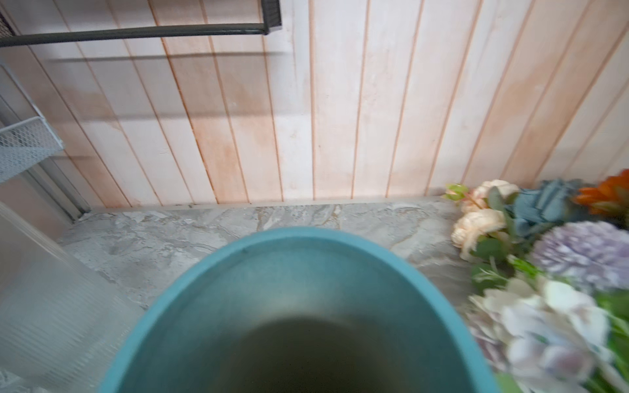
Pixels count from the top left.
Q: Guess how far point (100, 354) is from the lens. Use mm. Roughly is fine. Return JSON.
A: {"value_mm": 206}
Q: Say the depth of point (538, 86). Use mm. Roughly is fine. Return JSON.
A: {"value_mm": 335}
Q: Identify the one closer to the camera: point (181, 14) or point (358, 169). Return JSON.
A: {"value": "point (181, 14)"}
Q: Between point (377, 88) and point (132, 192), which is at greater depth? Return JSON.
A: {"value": "point (132, 192)"}
